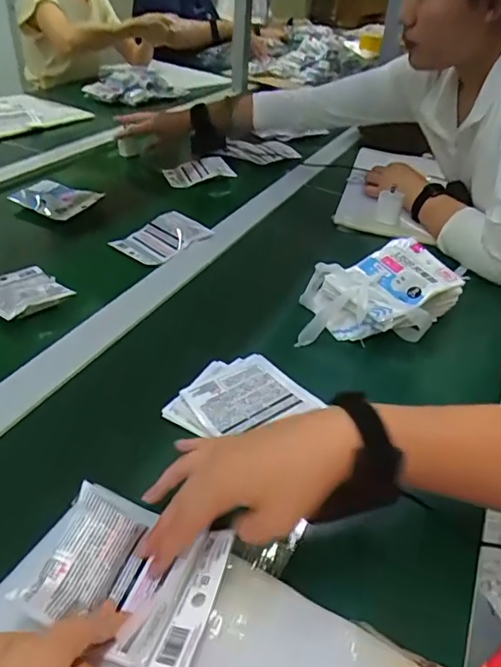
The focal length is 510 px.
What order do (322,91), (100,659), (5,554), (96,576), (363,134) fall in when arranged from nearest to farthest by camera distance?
(100,659)
(96,576)
(5,554)
(322,91)
(363,134)

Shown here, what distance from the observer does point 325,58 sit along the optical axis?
5.647 ft

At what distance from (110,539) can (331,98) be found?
85.1 cm

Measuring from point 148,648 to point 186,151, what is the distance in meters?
0.932

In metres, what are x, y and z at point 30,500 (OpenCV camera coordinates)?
(-0.282, 0.214, 0.658)

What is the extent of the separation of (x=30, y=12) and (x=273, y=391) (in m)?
1.320

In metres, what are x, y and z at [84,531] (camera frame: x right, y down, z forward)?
(-0.110, 0.132, 0.340)

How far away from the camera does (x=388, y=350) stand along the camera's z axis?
62.0 centimetres

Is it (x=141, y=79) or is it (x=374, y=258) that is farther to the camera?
(x=141, y=79)

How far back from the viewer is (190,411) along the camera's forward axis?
481 millimetres

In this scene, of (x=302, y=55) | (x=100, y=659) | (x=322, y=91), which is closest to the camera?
(x=100, y=659)

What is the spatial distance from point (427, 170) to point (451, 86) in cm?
36.1

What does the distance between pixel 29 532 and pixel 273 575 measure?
42.5 cm

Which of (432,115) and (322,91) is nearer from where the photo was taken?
(432,115)

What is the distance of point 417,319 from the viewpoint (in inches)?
23.16

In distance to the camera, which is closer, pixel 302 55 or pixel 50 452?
pixel 50 452

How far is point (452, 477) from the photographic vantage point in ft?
1.159

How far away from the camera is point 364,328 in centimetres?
59.3

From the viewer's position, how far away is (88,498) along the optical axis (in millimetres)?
359

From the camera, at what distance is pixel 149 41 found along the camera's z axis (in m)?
1.431

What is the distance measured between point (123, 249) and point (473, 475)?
0.575 m

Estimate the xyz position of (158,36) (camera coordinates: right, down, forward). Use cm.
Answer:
(-25.5, -82.3, 141.9)

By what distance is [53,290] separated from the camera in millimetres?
608
